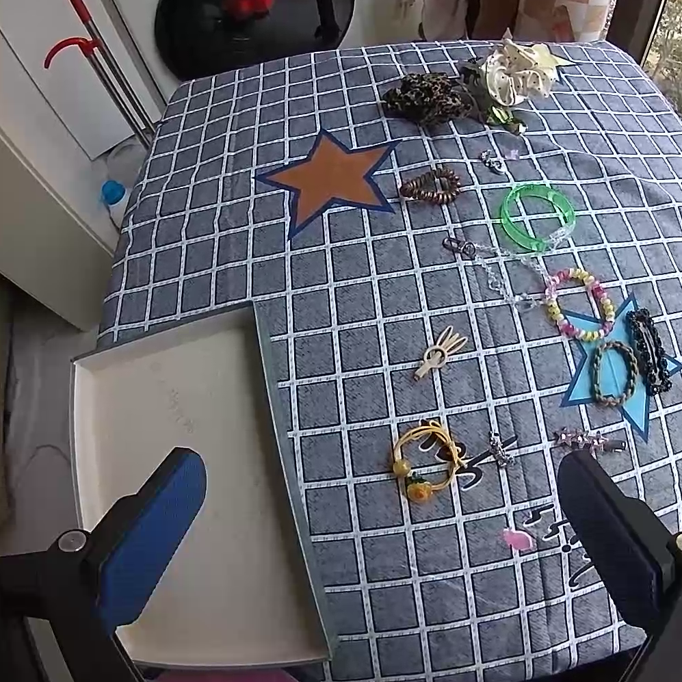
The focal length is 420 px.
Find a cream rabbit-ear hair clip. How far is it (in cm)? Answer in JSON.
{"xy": [449, 343], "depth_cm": 35.8}
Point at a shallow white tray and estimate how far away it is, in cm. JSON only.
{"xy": [239, 596], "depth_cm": 28.8}
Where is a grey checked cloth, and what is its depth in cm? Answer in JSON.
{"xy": [437, 609], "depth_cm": 27.4}
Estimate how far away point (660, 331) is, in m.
0.343
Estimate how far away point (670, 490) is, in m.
0.287
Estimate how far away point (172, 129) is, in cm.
51.4
